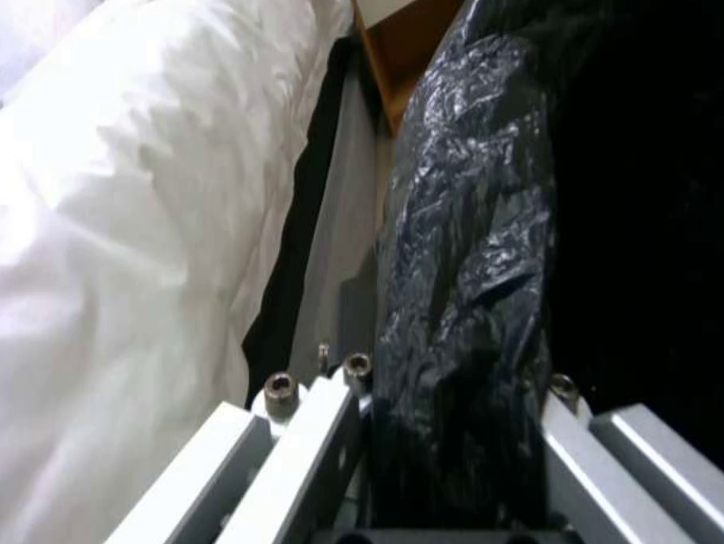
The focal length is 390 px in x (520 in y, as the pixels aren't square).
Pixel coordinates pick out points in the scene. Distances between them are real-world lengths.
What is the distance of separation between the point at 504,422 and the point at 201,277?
0.326 m

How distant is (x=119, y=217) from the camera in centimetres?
29.4

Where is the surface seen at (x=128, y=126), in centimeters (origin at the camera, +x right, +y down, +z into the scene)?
(-20.2, -9.5, 33.1)

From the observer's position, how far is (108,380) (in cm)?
25.5

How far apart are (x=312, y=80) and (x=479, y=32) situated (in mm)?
705

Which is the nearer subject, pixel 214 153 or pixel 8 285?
pixel 8 285

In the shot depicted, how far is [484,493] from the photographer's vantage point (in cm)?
7.7

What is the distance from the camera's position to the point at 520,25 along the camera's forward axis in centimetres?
10.9

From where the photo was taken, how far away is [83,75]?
1.185ft

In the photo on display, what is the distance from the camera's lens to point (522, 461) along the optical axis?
7.4 centimetres

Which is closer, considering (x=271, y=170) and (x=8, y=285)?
(x=8, y=285)

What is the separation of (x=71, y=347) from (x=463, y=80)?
26.5 centimetres

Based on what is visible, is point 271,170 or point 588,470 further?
point 271,170

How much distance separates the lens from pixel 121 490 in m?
0.238

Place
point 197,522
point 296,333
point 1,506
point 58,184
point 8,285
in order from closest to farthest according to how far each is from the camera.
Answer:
point 197,522 < point 1,506 < point 8,285 < point 58,184 < point 296,333

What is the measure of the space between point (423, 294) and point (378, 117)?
4.419 ft

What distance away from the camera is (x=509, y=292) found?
0.081m

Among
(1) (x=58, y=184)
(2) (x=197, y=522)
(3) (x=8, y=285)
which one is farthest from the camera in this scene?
(1) (x=58, y=184)

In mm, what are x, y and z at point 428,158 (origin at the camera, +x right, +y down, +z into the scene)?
(16, -21, 94)

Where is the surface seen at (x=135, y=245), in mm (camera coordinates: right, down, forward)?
(-177, -16, 299)

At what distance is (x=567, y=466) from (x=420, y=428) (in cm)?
2.6

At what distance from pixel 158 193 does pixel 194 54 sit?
18.1 cm

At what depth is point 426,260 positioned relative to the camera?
3.34 inches
